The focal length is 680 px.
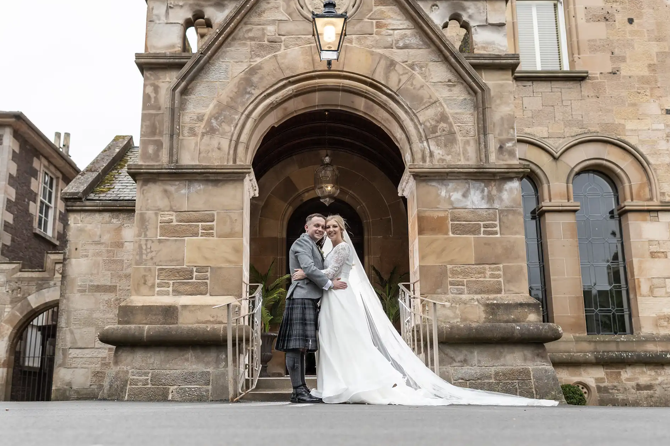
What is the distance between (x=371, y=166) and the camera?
13225 millimetres

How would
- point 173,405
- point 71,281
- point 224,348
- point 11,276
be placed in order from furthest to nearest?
1. point 11,276
2. point 71,281
3. point 224,348
4. point 173,405

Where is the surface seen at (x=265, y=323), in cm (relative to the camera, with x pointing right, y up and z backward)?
(-108, -157, -1064)

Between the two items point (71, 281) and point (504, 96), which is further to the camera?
point (71, 281)

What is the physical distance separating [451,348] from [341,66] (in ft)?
13.0

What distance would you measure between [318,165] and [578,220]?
16.0ft

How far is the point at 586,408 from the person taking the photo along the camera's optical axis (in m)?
6.11

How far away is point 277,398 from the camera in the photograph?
7.90 meters

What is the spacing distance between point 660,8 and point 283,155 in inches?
293

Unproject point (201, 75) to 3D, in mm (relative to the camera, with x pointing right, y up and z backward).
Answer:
(-1779, 1974, -9033)

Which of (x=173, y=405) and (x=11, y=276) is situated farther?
(x=11, y=276)

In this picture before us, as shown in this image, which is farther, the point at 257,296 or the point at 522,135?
the point at 522,135

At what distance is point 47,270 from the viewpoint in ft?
44.9

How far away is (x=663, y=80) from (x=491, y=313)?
261 inches

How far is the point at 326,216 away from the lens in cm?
1326

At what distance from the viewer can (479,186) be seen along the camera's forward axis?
8.83m

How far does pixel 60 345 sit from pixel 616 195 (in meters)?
9.94

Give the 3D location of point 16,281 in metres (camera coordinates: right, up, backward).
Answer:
(-6.58, -1.20, -14.00)

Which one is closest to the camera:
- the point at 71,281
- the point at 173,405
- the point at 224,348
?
the point at 173,405

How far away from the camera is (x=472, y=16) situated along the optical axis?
949cm

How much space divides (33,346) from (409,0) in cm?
1391

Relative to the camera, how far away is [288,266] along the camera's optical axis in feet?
42.3

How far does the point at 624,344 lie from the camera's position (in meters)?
11.1
